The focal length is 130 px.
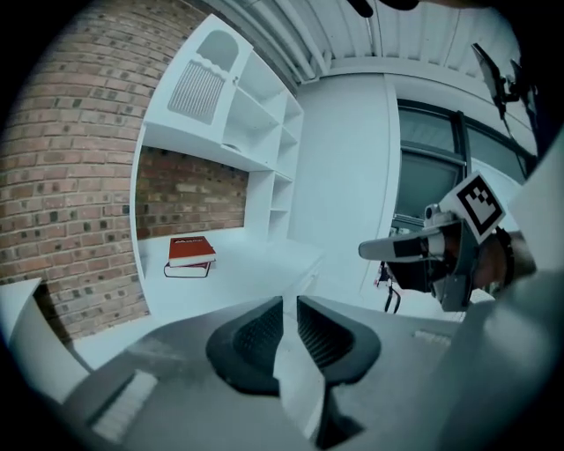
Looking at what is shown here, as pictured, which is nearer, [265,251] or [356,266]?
[265,251]

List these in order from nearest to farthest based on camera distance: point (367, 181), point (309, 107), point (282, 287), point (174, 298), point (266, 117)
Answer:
point (174, 298) → point (282, 287) → point (266, 117) → point (367, 181) → point (309, 107)

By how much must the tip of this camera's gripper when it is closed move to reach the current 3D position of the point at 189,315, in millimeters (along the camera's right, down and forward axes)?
(-253, 168, 144)

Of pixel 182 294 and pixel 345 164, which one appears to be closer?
pixel 182 294

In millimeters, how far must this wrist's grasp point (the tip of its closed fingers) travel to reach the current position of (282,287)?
383

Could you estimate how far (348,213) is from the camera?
1126mm

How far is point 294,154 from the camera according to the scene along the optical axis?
1.002m

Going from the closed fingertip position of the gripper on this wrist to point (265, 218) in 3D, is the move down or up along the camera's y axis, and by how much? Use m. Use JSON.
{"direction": "up", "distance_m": 0.115}

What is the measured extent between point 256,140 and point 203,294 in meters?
0.956

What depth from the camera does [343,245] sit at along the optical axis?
1.182 metres

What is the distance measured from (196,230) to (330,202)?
3.599 feet

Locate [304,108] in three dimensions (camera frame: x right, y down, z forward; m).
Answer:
(0.199, -1.326, 1.173)

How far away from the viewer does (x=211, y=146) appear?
0.460 metres

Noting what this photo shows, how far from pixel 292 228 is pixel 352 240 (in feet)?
1.976

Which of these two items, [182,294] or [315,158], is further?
[315,158]

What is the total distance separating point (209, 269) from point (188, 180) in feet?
1.713

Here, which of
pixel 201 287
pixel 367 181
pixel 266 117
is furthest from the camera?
pixel 367 181

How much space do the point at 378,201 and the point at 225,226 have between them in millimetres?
1266

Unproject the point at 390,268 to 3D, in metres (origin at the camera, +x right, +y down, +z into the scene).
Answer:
(0.154, 0.060, 0.163)

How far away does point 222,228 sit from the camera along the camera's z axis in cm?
90.6

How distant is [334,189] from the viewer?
3.788 feet

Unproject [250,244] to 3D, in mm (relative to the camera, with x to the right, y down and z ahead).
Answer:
(-237, 109, 861)

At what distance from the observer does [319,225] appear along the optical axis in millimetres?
1255

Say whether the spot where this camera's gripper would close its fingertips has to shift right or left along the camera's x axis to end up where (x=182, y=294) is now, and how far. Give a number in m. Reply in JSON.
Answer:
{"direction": "left", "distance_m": 0.320}

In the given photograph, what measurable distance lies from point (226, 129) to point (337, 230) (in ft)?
3.866

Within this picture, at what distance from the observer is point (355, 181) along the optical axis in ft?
3.487

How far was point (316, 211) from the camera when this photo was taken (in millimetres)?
1252
